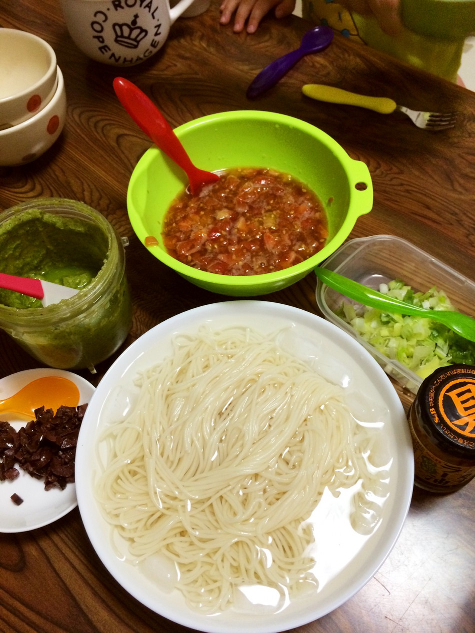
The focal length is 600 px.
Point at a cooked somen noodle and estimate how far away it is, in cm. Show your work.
Position in the image: (230, 464)
Edge pixels: (177, 585), (281, 350)
Span in pixels = sqrt((281 - 177)**2 + (585 - 350)**2) = 257 px
True span ~ 17.7 cm
Depth = focal length * true span / span in pixels = 600 * 17.7 / 257 = 41.3 cm
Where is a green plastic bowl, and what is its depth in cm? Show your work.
Position in the image: (251, 152)
Edge pixels: (127, 194), (368, 177)
Span in pixels = sqrt((368 - 127)**2 + (194 - 177)**2) = 242 px
True span ~ 19.9 cm
Depth = focal length * true span / span in pixels = 600 * 19.9 / 242 = 49.3 cm
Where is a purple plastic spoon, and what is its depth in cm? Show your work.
Position in the image: (289, 60)
Edge pixels: (246, 95), (330, 28)
Span in pixels = sqrt((330 - 246)**2 + (95 - 28)**2) = 107 px
True span ~ 10.9 cm
Depth = focal length * true span / span in pixels = 600 * 10.9 / 107 = 61.1 cm
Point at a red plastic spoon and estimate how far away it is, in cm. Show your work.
Position in the image: (160, 132)
Edge pixels: (116, 77), (203, 186)
Span in pixels = sqrt((203 - 116)**2 + (186 - 77)**2) = 139 px
True span ~ 11.2 cm
Depth = focal length * true span / span in pixels = 600 * 11.2 / 139 = 48.3 cm
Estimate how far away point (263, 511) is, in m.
0.398
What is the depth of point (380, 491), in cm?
39.0
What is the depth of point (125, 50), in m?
0.582
